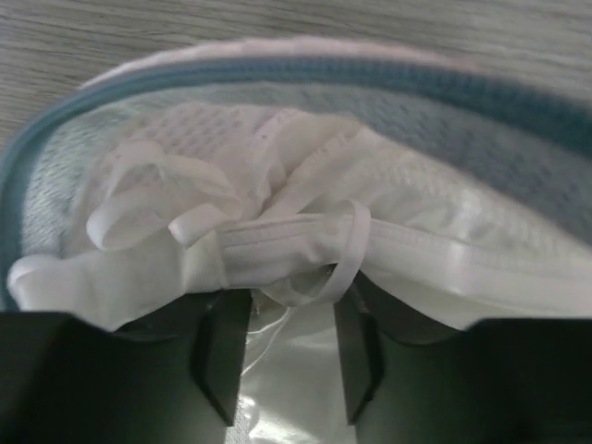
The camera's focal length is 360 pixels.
What's the distance between the gripper's fingertips and the laundry bag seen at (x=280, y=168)? 4.0 centimeters.
